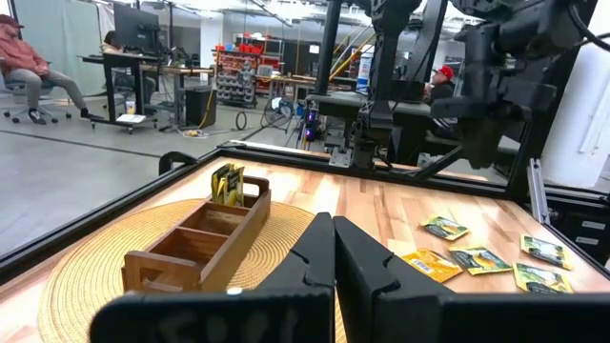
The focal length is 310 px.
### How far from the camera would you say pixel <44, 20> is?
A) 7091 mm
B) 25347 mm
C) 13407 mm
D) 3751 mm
D)

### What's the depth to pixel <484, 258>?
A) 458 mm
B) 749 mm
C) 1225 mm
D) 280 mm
A)

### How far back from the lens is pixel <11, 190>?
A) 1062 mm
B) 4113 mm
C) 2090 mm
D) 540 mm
C)

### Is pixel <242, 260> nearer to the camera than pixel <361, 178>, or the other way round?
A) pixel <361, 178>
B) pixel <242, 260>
B)

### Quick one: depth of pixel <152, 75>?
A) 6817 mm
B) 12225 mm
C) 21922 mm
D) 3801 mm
D)

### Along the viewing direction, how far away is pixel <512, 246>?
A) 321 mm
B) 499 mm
B)

